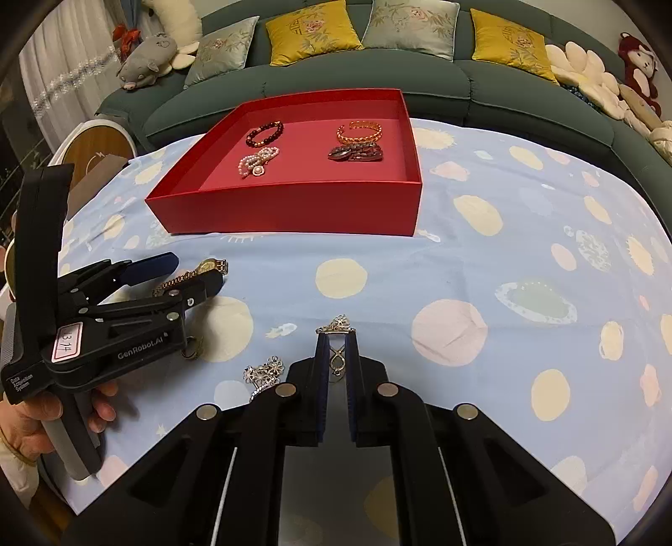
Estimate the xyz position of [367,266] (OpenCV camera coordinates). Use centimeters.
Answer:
(2.1, -0.4, 17.5)

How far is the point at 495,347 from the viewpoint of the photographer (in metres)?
0.130

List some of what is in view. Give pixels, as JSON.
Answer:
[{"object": "silver flower necklace", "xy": [337, 325]}]

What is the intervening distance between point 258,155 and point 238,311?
19.0cm

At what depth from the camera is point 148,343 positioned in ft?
0.322

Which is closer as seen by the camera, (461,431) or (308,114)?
(461,431)

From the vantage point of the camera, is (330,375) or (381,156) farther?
(381,156)

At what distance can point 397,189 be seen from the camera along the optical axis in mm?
152

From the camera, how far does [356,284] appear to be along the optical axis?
6.63 inches

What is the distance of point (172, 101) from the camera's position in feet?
2.774

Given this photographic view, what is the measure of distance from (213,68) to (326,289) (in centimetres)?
141.1

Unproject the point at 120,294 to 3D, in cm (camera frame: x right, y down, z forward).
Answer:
(-21.4, 2.2, 19.0)

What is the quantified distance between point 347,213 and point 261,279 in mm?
77

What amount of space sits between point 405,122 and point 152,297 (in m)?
0.272

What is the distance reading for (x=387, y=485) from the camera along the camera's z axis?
0.315 feet

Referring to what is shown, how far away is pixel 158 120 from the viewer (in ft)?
2.718

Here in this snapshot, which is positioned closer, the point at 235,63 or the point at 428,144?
the point at 428,144

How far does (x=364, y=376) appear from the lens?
89 millimetres
